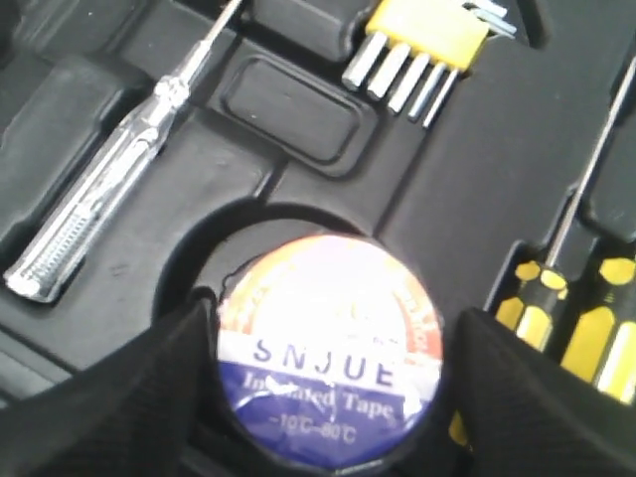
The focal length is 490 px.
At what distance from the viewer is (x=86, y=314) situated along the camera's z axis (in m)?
0.10

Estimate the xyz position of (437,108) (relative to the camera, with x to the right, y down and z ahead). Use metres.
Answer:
(0.029, -0.026, 0.117)

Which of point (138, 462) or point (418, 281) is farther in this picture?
point (418, 281)

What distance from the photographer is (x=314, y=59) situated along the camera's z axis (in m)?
0.12

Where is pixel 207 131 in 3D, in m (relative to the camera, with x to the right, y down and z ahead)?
(-0.025, -0.020, 0.112)

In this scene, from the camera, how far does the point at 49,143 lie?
105mm

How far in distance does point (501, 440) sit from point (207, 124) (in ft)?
0.29

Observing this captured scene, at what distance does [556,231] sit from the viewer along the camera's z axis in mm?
111

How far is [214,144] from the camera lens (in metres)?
0.11

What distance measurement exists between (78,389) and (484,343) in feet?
0.24

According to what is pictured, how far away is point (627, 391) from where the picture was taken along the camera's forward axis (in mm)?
98

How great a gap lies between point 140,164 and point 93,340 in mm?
38

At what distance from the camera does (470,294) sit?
4.19 inches

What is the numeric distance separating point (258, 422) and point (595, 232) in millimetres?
86

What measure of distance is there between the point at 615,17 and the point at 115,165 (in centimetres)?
12.6

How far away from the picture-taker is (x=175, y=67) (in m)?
0.12

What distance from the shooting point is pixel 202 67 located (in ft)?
0.39

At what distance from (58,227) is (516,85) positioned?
10.7 centimetres

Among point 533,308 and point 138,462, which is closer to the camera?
point 138,462

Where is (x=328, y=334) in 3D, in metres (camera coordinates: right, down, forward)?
(0.002, 0.022, 0.094)
